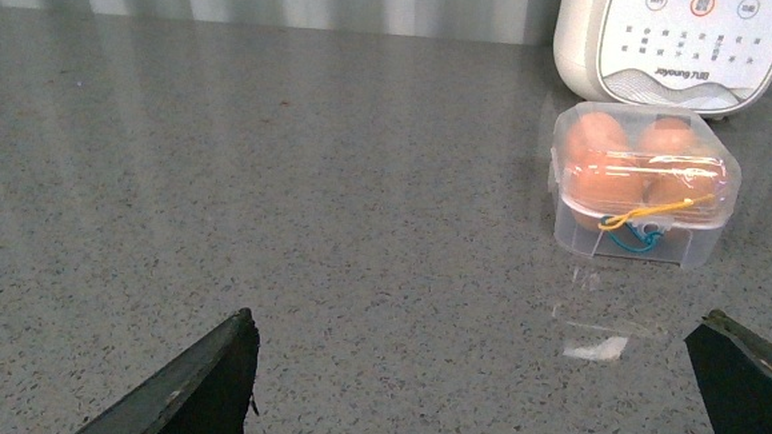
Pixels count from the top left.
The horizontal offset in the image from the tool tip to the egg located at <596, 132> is one hundred millimetres to the right.
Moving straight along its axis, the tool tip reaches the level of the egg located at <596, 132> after two hundred forty-three millimetres.
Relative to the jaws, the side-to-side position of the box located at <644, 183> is one hundred seventeen millimetres to the right.
